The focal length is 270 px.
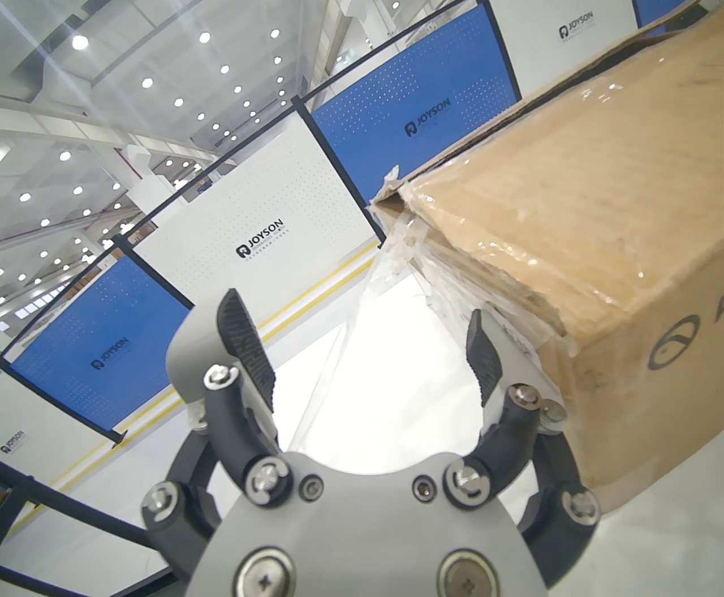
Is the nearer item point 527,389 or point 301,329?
point 527,389

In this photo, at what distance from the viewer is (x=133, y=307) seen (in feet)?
5.851

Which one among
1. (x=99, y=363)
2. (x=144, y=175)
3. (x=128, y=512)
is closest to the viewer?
(x=128, y=512)

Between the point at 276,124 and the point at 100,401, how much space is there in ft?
7.860

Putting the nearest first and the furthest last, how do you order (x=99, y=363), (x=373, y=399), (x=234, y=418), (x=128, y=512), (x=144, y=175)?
1. (x=234, y=418)
2. (x=373, y=399)
3. (x=128, y=512)
4. (x=99, y=363)
5. (x=144, y=175)

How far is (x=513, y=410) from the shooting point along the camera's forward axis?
76 mm

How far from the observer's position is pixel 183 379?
3.23 inches

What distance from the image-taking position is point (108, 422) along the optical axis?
1.980m

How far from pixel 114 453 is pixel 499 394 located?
10.005ft

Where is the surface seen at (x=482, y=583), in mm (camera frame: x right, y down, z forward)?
(20, 50, 43)

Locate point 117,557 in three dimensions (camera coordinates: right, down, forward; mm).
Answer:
(-1208, 1240, 1136)

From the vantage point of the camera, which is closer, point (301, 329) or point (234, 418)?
point (234, 418)

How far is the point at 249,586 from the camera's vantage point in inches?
1.69

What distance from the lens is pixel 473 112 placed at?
197.9 cm

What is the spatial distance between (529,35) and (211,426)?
2921mm

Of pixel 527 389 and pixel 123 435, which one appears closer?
pixel 527 389

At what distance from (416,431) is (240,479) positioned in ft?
0.699

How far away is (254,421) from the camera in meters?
0.076

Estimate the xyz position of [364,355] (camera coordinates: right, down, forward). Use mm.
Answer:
(-5, 77, 365)

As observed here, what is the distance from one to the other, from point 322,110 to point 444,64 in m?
0.911

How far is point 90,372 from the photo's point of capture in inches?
71.49

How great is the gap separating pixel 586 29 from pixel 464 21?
114.0 cm

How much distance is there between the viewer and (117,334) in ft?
5.916
